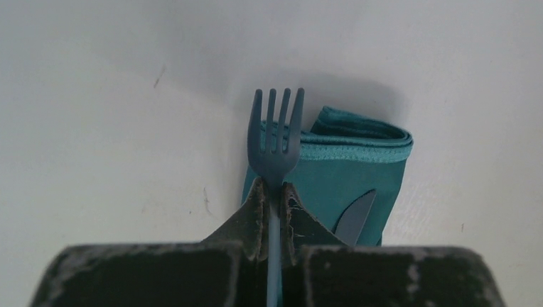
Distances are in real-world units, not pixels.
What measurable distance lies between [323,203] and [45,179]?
15.1cm

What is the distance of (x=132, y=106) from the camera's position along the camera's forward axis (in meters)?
0.158

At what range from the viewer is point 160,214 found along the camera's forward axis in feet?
0.586

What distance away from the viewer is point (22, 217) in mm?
169

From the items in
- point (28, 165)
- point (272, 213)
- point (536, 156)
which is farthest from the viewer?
point (536, 156)

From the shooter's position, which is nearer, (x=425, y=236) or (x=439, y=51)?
(x=439, y=51)

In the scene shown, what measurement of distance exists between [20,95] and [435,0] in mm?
216

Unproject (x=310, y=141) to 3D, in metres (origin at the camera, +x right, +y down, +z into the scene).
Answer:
(0.020, -0.006, 0.157)

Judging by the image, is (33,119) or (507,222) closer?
(33,119)

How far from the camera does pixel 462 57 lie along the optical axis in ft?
0.559

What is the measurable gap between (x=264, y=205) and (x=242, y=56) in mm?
85

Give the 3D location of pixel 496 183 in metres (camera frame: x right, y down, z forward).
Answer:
(0.154, 0.021, 0.202)

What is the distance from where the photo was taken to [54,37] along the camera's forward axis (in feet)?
0.472

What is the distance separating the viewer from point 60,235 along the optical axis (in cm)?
17.5

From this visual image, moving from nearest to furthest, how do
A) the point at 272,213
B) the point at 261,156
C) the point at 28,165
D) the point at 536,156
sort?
the point at 272,213 → the point at 261,156 → the point at 28,165 → the point at 536,156

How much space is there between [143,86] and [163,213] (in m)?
0.072

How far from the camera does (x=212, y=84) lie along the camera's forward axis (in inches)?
6.26

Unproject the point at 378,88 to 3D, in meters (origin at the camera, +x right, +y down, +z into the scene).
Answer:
(0.061, -0.037, 0.170)

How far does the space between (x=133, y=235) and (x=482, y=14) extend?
0.772 feet

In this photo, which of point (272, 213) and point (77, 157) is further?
point (77, 157)

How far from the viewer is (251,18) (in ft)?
0.496

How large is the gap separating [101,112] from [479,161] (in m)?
0.227

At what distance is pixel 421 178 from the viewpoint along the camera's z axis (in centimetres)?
19.3
